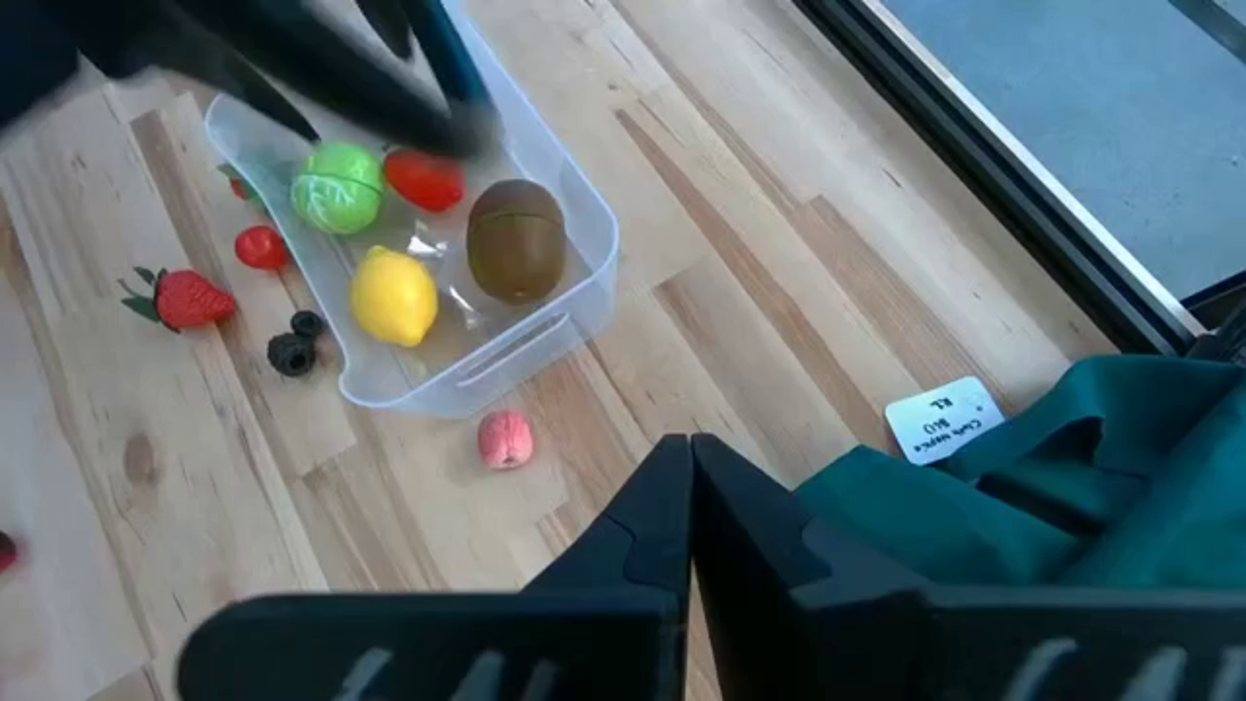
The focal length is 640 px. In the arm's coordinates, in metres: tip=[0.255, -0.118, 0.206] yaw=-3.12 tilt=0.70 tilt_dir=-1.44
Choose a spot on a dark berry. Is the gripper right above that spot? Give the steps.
Dark berry: at (293, 351)
Going straight down, the gripper lands at: (691, 538)
Offset right in the picture ≈ -0.216 m
Offset up in the picture ≈ 0.098 m
Picture right, in the arm's axes = (cos(yaw), sin(yaw)) = (cos(-3.12), sin(-3.12)) = (-1.000, -0.022)
Picture up, in the arm's axes = (-sin(yaw), cos(yaw)) = (0.022, -1.000)
Move = offset right * picture right + offset up * picture up = -0.216 * (-1.000, -0.022) + 0.098 * (0.022, -1.000) = (0.218, -0.093) m
Goal = tip + move = (0.255, -0.118) + (0.218, -0.093) = (0.473, -0.211) m
Length of the move = sqrt(0.218^2 + (-0.093)^2) = 0.237 m
Lined up (within 0.02 m)? 0.237 >= 0.02, so no
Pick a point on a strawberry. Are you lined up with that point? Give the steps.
Strawberry: at (189, 298)
Going straight down, the gripper lands at: (691, 538)
Offset right in the picture ≈ -0.276 m
Offset up in the picture ≈ 0.127 m
Picture right, in the arm's axes = (cos(yaw), sin(yaw)) = (cos(-3.12), sin(-3.12)) = (-1.000, -0.022)
Picture up, in the arm's axes = (-sin(yaw), cos(yaw)) = (0.022, -1.000)
Move = offset right * picture right + offset up * picture up = -0.276 * (-1.000, -0.022) + 0.127 * (0.022, -1.000) = (0.279, -0.121) m
Goal = tip + move = (0.255, -0.118) + (0.279, -0.121) = (0.534, -0.239) m
Length of the move = sqrt(0.279^2 + (-0.121)^2) = 0.304 m
Lined up (within 0.02 m)? 0.304 >= 0.02, so no
